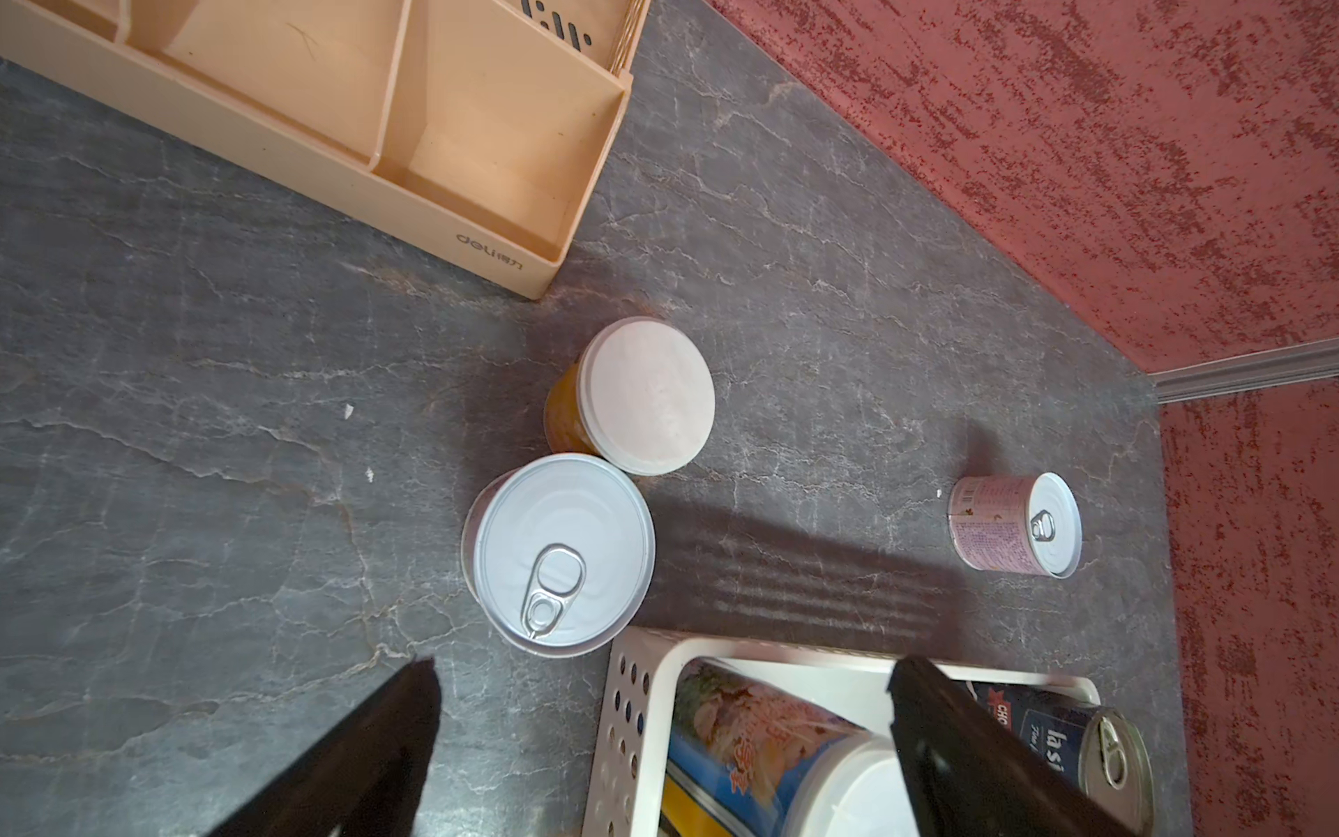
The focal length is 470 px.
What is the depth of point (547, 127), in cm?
22.8
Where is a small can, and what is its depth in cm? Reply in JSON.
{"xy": [1015, 527], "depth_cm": 35.7}
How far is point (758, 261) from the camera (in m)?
0.35
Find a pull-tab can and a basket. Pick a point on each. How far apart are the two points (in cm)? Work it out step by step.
Pull-tab can: pixel (560, 536), depth ≈ 19.3 cm
Basket: pixel (625, 742), depth ≈ 20.7 cm
Gap in the image plane ≈ 9.2 cm
Depth gap = 20.7 - 19.3 = 1.4 cm
Straight-line distance = √(gap in the image plane² + depth gap²) = √(9.2² + 1.4²) = 9.3 cm
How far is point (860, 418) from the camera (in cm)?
37.4
